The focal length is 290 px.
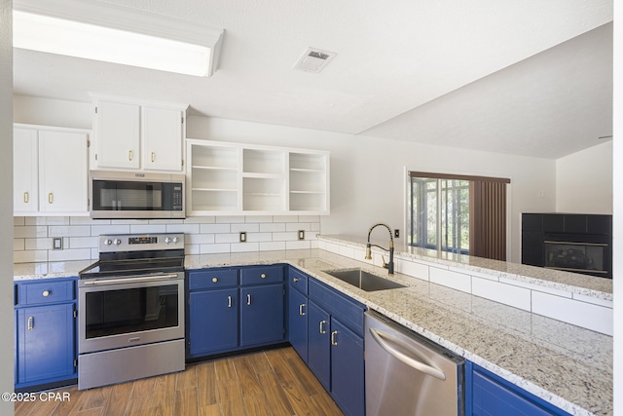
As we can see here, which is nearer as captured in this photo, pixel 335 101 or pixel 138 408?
pixel 138 408

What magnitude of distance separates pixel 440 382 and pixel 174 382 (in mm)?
2115

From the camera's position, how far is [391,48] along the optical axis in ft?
6.00

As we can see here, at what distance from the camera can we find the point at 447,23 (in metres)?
1.59

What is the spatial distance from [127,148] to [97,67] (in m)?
0.71

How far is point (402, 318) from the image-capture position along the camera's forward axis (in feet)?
4.48

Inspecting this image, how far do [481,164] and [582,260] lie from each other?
206 cm

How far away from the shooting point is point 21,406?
6.79 feet

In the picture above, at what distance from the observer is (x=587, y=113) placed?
148 inches

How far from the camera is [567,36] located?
1.72 metres

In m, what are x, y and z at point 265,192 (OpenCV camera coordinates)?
(-0.54, -0.18, 3.38)

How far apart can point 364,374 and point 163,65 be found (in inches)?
93.7

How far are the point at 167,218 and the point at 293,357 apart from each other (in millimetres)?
1729

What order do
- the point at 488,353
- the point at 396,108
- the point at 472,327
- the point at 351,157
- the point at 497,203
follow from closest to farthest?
the point at 488,353, the point at 472,327, the point at 396,108, the point at 351,157, the point at 497,203

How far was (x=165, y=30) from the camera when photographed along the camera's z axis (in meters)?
1.61

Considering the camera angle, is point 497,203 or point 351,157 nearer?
point 351,157

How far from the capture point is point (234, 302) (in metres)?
2.67

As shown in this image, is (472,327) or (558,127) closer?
(472,327)

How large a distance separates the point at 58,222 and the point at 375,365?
2941 millimetres

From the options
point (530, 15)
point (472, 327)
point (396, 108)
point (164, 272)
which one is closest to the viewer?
point (472, 327)

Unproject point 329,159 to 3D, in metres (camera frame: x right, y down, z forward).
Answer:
(0.21, -0.58, 3.46)

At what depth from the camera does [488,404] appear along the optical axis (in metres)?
1.01

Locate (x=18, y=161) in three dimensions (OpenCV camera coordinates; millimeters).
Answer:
(-2374, -378, 2359)
